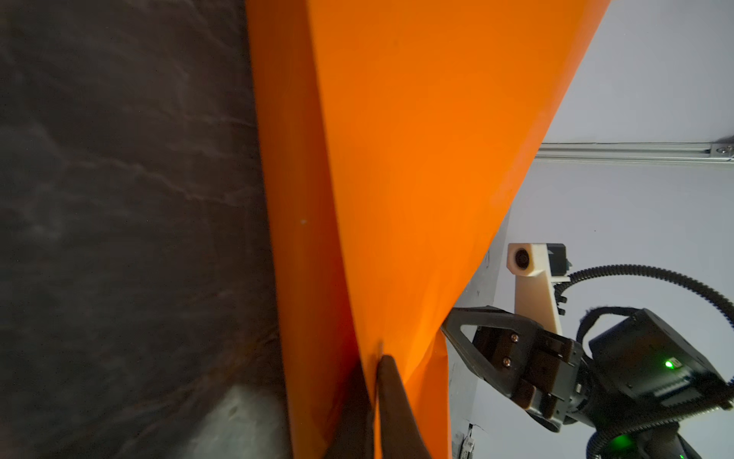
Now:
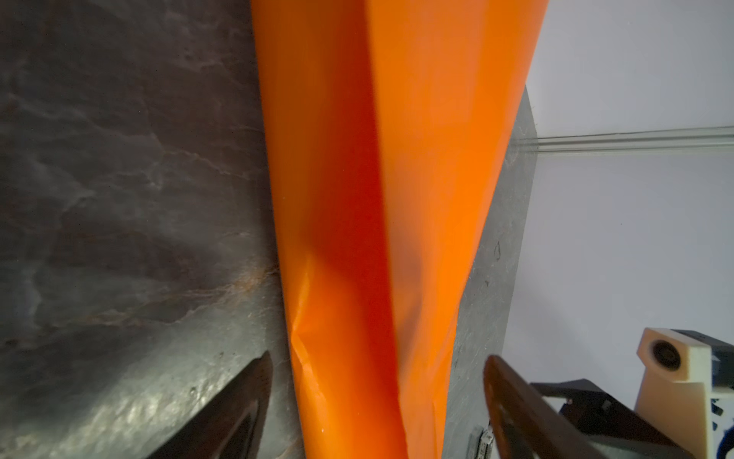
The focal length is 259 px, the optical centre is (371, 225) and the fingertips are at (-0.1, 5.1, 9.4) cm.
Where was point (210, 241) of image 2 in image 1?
[167, 316]
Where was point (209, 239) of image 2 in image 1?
[165, 313]
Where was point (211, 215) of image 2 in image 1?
[169, 270]
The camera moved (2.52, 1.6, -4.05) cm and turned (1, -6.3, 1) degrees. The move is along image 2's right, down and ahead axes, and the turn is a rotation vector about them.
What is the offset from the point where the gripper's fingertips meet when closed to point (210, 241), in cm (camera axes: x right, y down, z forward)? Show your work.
Match in image 1: (167, 316)
Lens distortion: small
Corrected for the turn = (167, 316) rotated by (-1, 6.3, -1) degrees = (210, 317)
Parallax in y = 317 - 241 = 76 px
Pixels from centre = 317 - 225 = 92 px
Depth = (focal length * move down - pixels from centre * move ahead) / parallax = (259 * 1.6 - 92 * (-4.05)) / 76 = (414.4 - (-372.6)) / 76 = 787 / 76 = 10.4 cm
Right of the camera = (x - centre x) * depth / focal length = (210 - 371) * 10.4 / 259 = -6.5 cm
Down from the camera = (y - centre y) * depth / focal length = (241 - 225) * 10.4 / 259 = 0.6 cm
Offset = (right, down, depth) - fingertips = (-6.5, 0.6, 10.4) - (-0.1, 5.1, 9.4) = (-6.4, -4.5, 1.0) cm
Between the fingers? no
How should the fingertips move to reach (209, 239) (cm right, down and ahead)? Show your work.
Match in image 1: (165, 313)
Lens distortion: small
Corrected for the turn = (165, 313) rotated by (-1, 6.3, -1) degrees = (208, 314)
Parallax in y = 314 - 239 = 75 px
Pixels from centre = 314 - 225 = 89 px
Depth = (focal length * move down - pixels from centre * move ahead) / parallax = (259 * 1.6 - 89 * (-4.05)) / 75 = (414.4 - (-360.45)) / 75 = 774.85 / 75 = 10.3 cm
Right of the camera = (x - centre x) * depth / focal length = (209 - 371) * 10.3 / 259 = -6.4 cm
Down from the camera = (y - centre y) * depth / focal length = (239 - 225) * 10.3 / 259 = 0.6 cm
Offset = (right, down, depth) - fingertips = (-6.4, 0.6, 10.3) - (-0.1, 5.1, 9.4) = (-6.3, -4.5, 0.9) cm
Between the fingers? no
